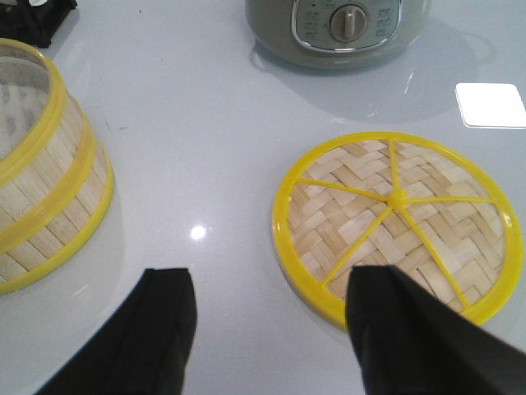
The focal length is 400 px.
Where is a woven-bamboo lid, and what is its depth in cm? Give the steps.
Position in the image: (395, 221)
Opposite edges: (273, 232), (518, 225)
Apparent span = sqrt((518 - 273)**2 + (232 - 225)**2) = 245 px
Physical span ~ 21.8 cm
Distance = focal length * physical span / apparent span = 400 * 21.8 / 245 = 35.6 cm
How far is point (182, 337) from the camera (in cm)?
9.5
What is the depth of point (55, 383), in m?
0.071
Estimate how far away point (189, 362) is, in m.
0.324
